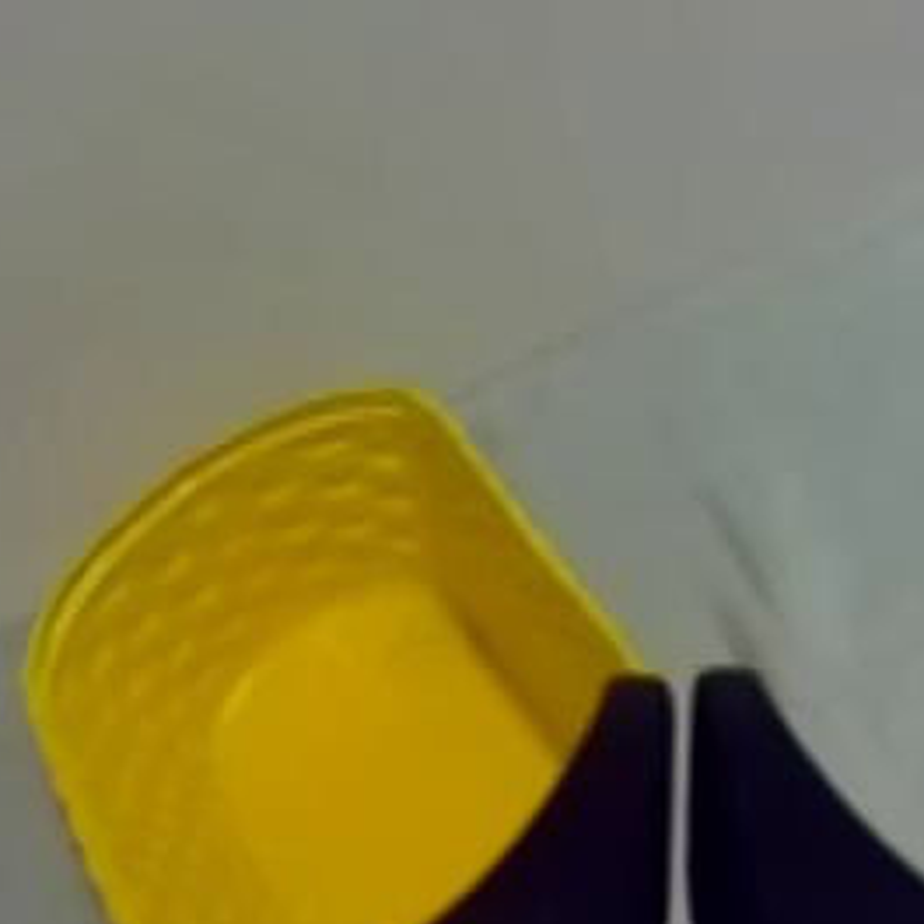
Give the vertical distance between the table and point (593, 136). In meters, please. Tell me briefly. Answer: It's 0.104 meters up.
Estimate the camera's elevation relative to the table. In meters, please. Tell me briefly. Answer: The camera is at 0.483 meters.
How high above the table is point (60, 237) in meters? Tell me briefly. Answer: It's 0.179 meters up.
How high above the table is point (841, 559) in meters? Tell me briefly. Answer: Its height is 0.000 meters.
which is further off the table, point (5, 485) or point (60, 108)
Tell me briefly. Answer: Point (60, 108) is higher.
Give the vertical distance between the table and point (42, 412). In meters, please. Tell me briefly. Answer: Its height is 0.106 meters.
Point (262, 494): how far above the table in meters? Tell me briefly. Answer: It's 0.082 meters up.
